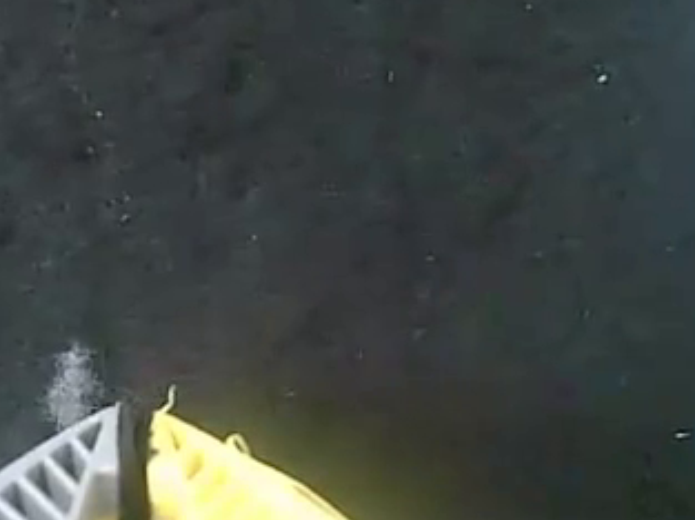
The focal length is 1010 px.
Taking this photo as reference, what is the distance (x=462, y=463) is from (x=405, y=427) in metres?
0.010

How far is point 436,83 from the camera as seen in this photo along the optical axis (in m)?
0.181

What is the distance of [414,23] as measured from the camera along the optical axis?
0.608 ft

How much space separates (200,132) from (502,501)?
81mm

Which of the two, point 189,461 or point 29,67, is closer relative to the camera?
point 189,461

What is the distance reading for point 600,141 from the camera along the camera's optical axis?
17.6cm

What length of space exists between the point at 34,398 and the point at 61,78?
0.061 m

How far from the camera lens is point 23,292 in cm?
17.1

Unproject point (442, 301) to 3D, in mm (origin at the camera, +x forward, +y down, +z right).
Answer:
(168, 7, 15)

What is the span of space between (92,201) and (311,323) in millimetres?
46

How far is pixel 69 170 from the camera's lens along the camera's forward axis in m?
0.179

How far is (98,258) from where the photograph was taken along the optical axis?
0.567 feet

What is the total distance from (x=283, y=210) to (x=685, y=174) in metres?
0.066

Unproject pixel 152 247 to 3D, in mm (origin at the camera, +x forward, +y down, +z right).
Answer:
(173, -2, -34)

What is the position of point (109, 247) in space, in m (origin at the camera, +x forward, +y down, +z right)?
(0.173, -0.002, -0.041)

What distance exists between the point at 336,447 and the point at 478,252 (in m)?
0.040

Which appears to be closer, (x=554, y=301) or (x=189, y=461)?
(x=189, y=461)

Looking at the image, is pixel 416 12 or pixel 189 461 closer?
pixel 189 461

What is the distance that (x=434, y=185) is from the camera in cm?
17.5

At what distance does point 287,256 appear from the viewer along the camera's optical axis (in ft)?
0.563

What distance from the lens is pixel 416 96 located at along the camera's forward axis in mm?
181
